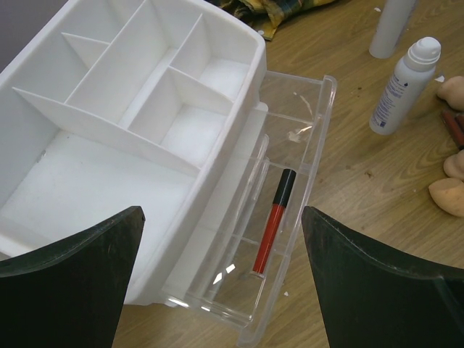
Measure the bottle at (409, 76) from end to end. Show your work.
Actual span: about 15.2 cm
Opposite edges: (373, 130), (435, 39)
Span in the image = sqrt((435 - 373)^2 + (130 - 39)^2) = 110 px
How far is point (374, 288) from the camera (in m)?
0.07
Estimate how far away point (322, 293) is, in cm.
11.9
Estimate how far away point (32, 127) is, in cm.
23.5
